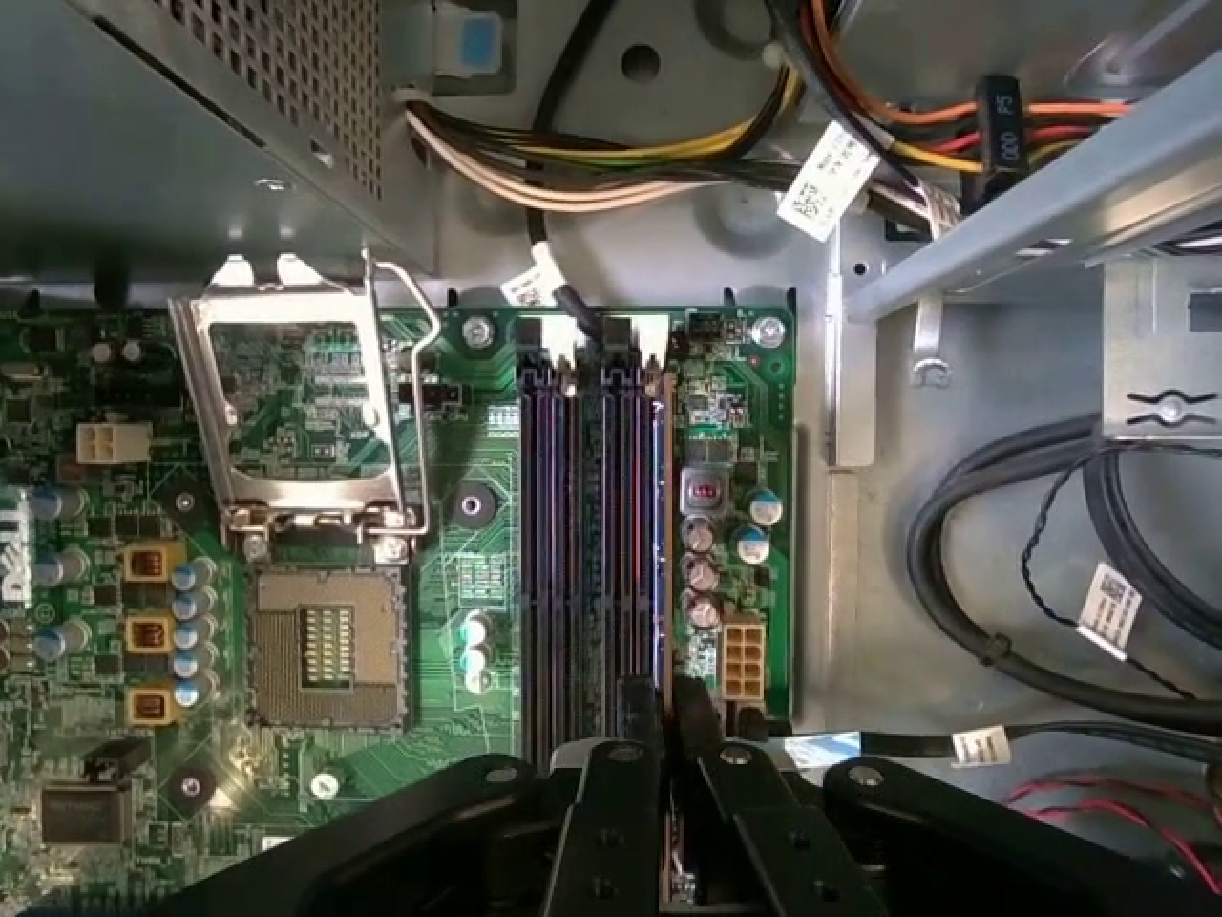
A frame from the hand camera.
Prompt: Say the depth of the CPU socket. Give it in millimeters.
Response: 192

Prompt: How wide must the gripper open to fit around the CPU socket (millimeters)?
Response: 39

